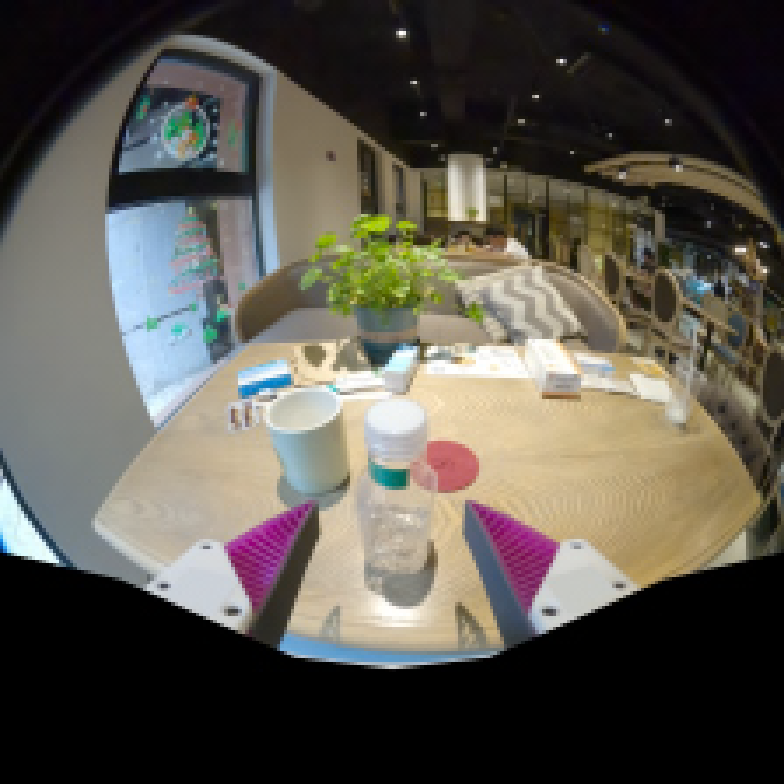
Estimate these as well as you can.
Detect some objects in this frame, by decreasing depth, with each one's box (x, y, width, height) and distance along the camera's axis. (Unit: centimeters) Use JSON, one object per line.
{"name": "white pendant lamp", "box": [448, 154, 38, 66], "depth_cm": 428.9}
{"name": "wooden chair", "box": [606, 252, 45, 74], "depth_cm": 219.6}
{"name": "beige sofa", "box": [234, 259, 392, 95], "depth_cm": 146.7}
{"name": "gray zigzag pillow", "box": [480, 276, 108, 67], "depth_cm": 123.6}
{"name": "white paper sheet", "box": [424, 346, 108, 32], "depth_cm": 62.2}
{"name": "potted green plant", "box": [301, 214, 161, 150], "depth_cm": 54.0}
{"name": "blue and white box", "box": [238, 360, 56, 39], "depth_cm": 53.8}
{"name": "blue and white box", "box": [382, 346, 38, 46], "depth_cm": 51.0}
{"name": "white tissue box", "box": [525, 340, 56, 59], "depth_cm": 48.9}
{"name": "red round coaster", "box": [427, 441, 53, 53], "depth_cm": 36.5}
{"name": "white mug", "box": [266, 388, 84, 109], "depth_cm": 36.4}
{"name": "clear plastic bottle", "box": [357, 399, 81, 175], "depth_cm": 19.7}

